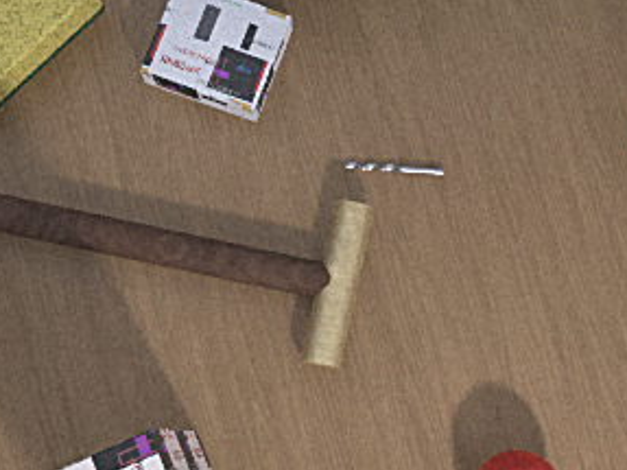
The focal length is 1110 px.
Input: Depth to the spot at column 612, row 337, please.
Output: roughly 751 mm
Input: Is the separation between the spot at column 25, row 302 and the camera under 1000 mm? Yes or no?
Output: yes
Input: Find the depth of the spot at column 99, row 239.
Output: roughly 744 mm
